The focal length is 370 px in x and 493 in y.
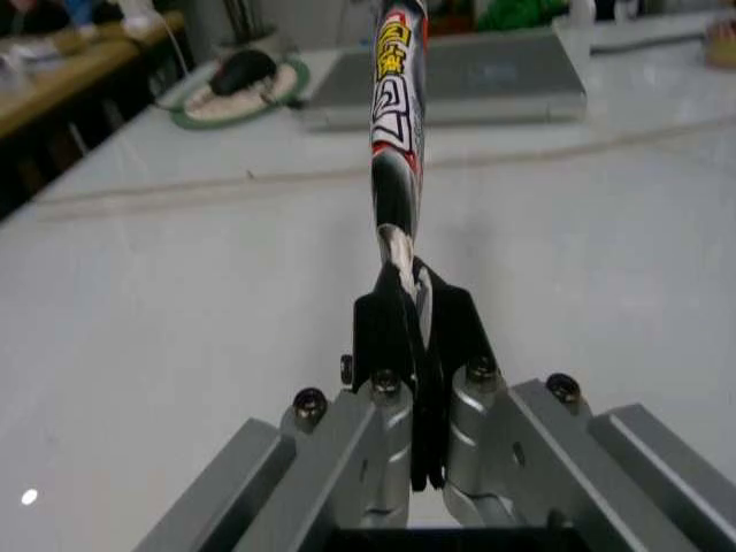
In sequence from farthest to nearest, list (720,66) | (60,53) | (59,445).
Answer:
(60,53)
(720,66)
(59,445)

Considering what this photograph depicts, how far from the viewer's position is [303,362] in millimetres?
212

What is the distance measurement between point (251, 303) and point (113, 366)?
0.088 metres

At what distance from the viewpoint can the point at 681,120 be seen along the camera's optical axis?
310mm

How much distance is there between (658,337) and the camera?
0.624 ft

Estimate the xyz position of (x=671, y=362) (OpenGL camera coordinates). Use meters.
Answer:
(0.154, -0.032, -0.181)

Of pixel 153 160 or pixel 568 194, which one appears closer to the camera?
pixel 568 194

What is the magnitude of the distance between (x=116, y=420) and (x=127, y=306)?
0.078 m

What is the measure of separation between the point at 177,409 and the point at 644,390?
240 mm

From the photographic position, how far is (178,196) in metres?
0.347

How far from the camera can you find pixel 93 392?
219mm

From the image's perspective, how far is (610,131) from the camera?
1.034ft

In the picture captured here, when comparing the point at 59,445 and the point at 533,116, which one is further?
the point at 533,116

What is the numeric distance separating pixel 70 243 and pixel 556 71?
47.0 cm

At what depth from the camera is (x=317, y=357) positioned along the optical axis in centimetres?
21.3

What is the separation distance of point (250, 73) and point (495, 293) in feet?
1.401

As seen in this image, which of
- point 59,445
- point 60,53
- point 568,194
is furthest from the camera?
point 60,53

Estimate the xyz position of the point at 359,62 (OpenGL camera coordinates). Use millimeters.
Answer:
(-4, 199, -454)

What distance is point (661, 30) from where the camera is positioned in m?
0.431

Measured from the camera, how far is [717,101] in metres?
0.321

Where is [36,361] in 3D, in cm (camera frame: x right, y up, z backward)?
(-21.5, -4.1, -24.0)

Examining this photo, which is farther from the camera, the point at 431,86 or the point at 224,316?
the point at 431,86

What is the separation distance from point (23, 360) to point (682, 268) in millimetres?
417
